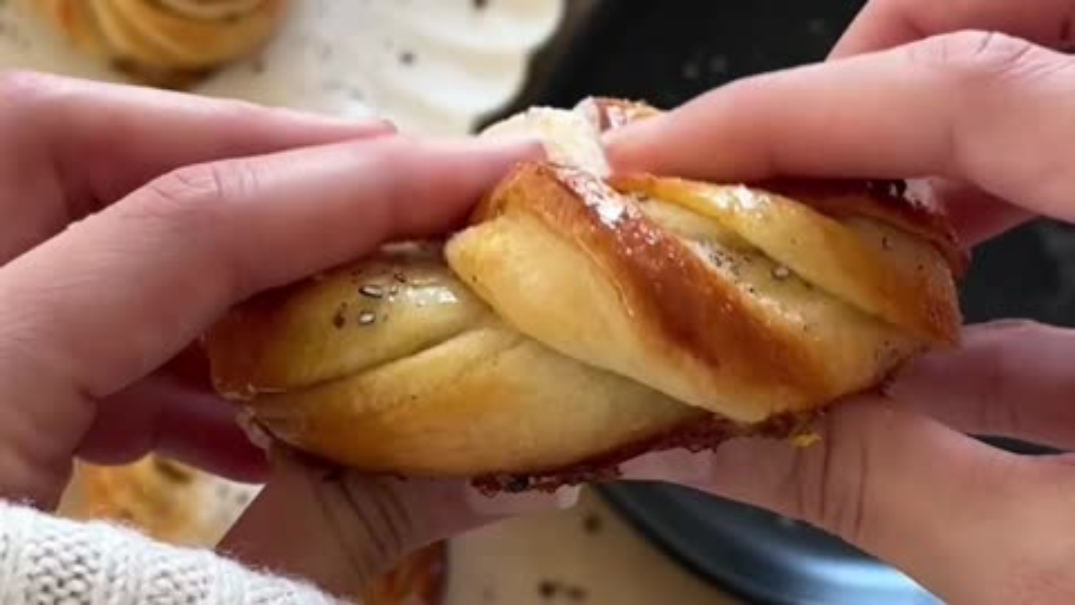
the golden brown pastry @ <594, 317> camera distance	0.34 m
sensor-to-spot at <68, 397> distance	0.34 m
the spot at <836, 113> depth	0.36 m
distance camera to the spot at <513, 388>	0.34 m
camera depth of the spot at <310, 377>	0.35 m
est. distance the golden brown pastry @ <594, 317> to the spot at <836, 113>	0.05 m
